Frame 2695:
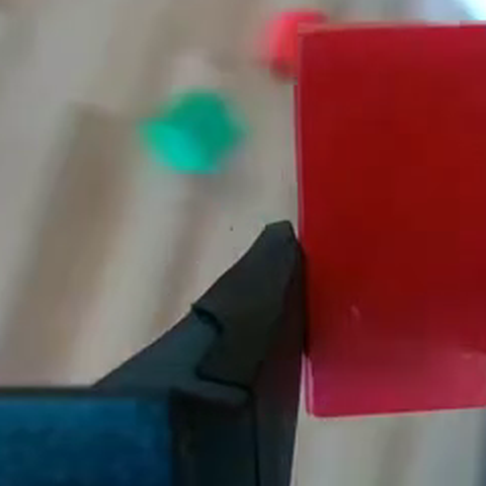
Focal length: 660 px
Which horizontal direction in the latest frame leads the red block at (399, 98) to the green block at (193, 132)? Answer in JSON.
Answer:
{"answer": "left"}
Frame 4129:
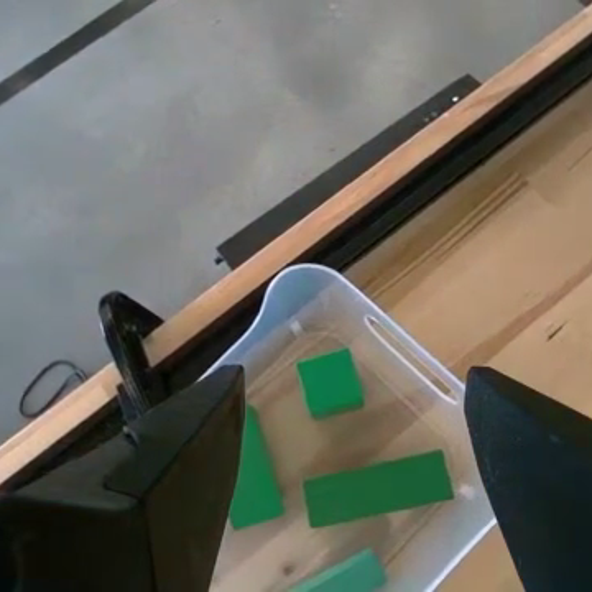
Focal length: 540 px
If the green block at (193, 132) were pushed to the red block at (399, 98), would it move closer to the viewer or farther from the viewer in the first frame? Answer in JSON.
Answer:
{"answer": "closer"}
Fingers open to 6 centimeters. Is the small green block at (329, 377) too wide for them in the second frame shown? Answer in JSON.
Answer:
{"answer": false}
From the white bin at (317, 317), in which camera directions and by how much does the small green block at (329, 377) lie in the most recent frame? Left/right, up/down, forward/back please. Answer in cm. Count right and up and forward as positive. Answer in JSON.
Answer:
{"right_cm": 0.6, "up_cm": -3.0, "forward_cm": -4.1}
